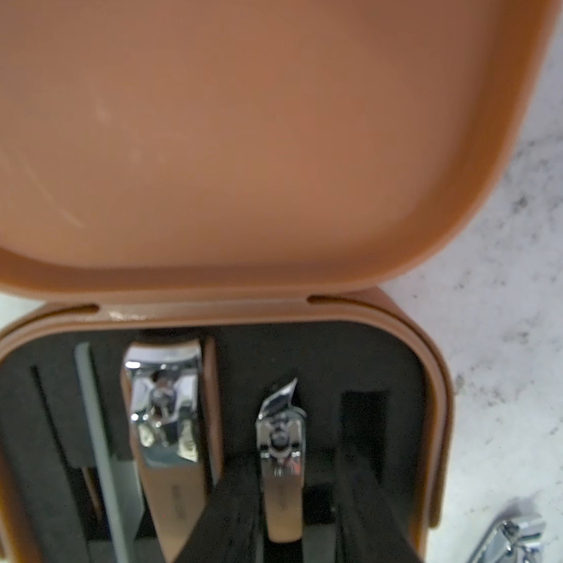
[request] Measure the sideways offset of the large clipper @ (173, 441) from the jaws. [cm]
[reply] Close to 2.6 centimeters left.
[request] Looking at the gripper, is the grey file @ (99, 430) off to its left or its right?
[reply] Hmm, left.
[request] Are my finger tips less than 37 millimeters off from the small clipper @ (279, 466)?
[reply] yes
